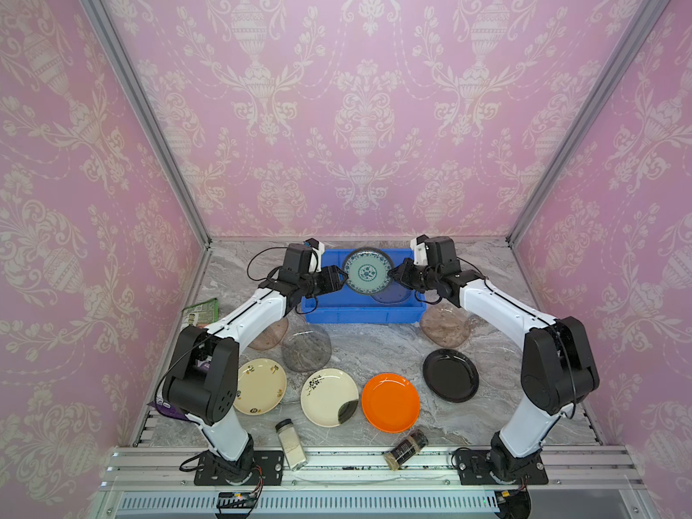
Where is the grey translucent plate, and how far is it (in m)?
(306, 347), 0.956 m
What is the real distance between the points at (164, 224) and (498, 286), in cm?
111.6
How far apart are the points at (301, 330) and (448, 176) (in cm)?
69.1
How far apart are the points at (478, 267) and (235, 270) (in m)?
0.872
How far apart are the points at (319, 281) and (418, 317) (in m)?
0.352
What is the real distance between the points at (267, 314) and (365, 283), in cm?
37.2
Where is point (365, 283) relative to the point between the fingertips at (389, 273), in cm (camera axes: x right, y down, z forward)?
-7.1, 2.7, -0.5
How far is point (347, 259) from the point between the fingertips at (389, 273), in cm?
12.8
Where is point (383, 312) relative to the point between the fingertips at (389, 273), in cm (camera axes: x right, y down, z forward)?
-1.1, 12.0, 5.8
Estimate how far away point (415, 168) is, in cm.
103.8
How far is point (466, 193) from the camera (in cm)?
111.3
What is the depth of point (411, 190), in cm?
110.1
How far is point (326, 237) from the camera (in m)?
1.273
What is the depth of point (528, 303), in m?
1.052
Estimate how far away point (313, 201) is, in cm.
114.4
